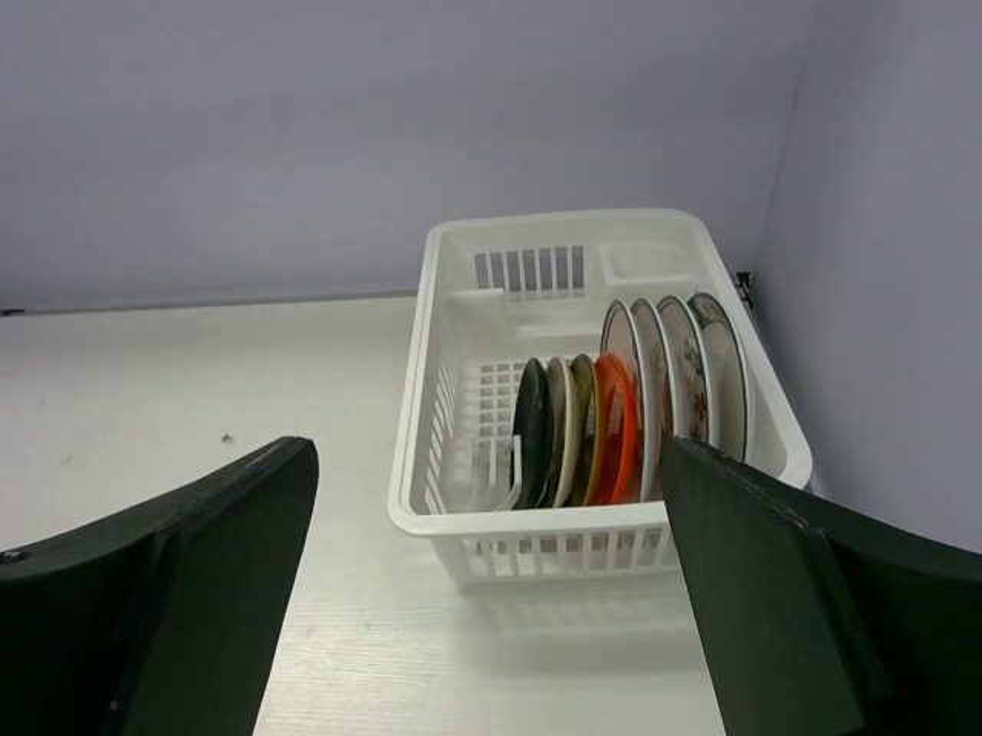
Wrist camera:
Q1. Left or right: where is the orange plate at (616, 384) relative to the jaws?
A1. right

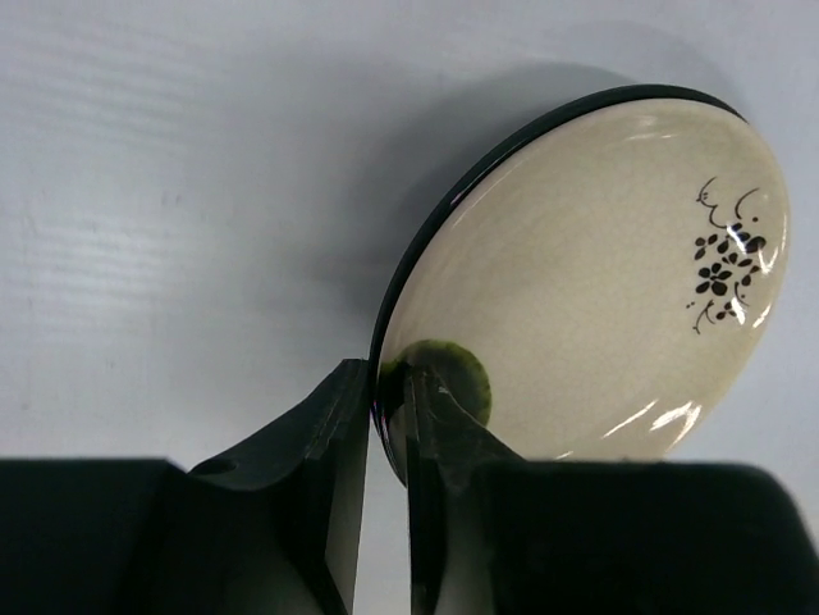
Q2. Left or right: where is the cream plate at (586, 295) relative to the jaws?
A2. right

